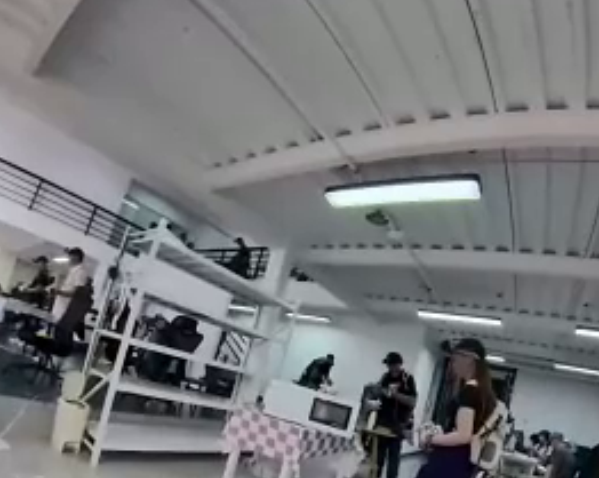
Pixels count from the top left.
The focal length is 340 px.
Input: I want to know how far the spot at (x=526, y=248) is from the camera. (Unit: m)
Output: About 3.306 metres
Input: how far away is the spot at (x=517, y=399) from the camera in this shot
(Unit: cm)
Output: About 501.3 centimetres
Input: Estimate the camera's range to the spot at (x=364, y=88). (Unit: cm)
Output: About 221.2 centimetres
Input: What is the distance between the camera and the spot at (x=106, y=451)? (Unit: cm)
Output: About 214.8 centimetres
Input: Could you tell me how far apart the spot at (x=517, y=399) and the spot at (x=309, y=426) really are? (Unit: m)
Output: About 5.009 metres
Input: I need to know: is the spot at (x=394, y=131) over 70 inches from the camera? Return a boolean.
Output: True
